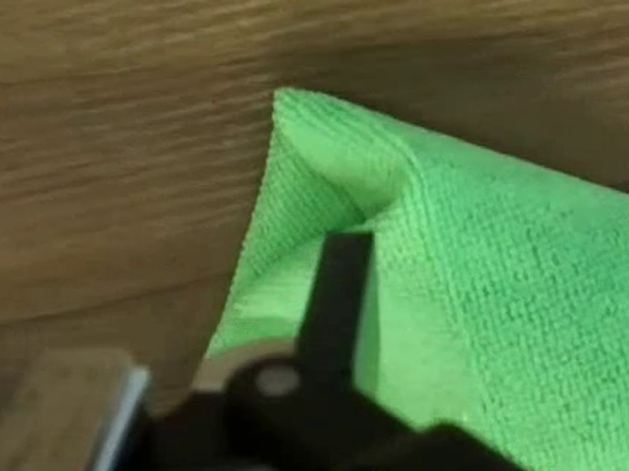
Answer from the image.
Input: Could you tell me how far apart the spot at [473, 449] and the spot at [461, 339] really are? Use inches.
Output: 7.1 in.
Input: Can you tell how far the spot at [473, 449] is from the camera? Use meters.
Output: 0.096 m.
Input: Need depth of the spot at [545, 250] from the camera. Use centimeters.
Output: 26.0 cm.
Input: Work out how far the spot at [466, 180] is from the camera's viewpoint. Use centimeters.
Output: 25.3 cm.
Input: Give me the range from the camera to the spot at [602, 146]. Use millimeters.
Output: 272 mm.
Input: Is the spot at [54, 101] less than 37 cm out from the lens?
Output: Yes.
